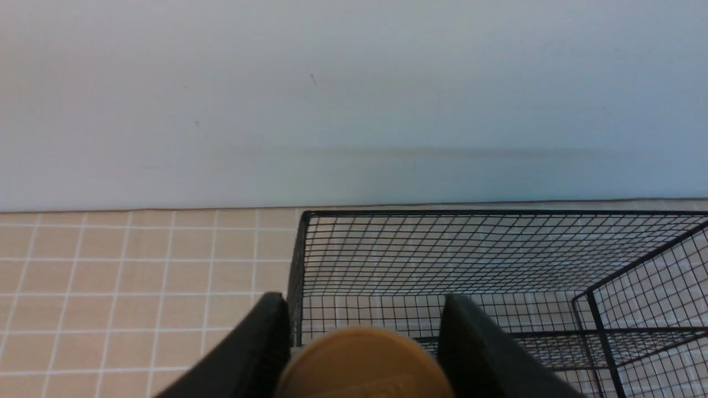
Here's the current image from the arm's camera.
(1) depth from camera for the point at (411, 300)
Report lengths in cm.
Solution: 59 centimeters.
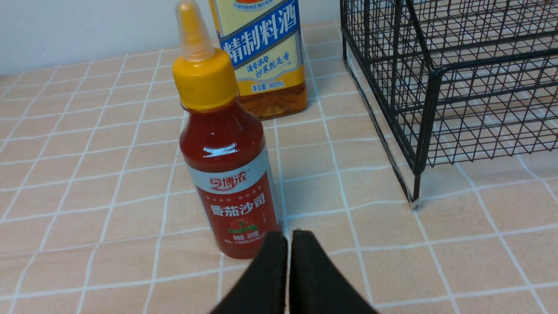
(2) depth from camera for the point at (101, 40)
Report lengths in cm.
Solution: 53 centimeters.
